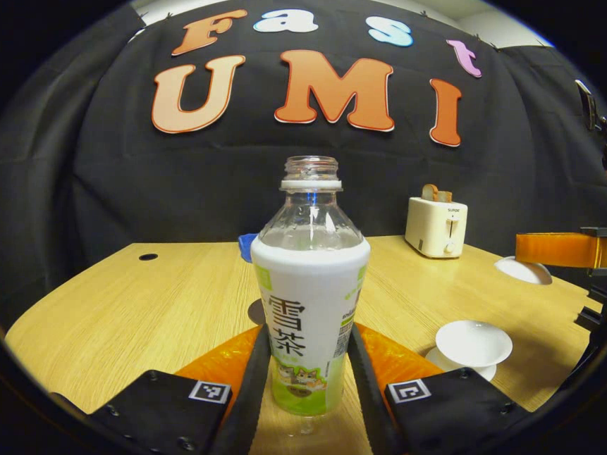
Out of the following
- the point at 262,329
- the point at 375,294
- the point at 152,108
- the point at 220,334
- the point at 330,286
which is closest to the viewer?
the point at 330,286

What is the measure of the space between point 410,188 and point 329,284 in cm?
66.6

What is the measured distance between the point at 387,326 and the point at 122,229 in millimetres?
784

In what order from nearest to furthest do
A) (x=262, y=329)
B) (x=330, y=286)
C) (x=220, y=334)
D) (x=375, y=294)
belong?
1. (x=330, y=286)
2. (x=262, y=329)
3. (x=220, y=334)
4. (x=375, y=294)

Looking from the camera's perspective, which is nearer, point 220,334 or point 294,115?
point 220,334

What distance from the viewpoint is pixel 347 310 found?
9.9 cm

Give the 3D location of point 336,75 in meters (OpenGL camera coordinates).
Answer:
(0.092, 0.495, -0.500)

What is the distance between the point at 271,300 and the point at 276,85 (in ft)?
2.076

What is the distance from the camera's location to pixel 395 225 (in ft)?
2.235

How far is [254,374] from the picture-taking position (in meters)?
0.084

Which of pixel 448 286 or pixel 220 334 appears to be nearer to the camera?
pixel 220 334

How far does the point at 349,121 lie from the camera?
0.550 m

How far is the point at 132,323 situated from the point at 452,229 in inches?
27.53

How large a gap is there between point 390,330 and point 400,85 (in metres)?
0.733

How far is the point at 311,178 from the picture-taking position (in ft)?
0.320

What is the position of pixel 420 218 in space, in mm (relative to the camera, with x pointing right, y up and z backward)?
(323, 28, -564)

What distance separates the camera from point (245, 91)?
0.503 metres

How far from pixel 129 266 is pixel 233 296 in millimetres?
313

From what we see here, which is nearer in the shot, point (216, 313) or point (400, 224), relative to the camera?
point (216, 313)

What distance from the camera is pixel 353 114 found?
54.3cm

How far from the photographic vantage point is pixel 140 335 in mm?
204

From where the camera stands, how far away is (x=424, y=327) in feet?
0.811

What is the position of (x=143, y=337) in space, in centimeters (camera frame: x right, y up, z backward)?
(-20.8, -16.0, -20.3)
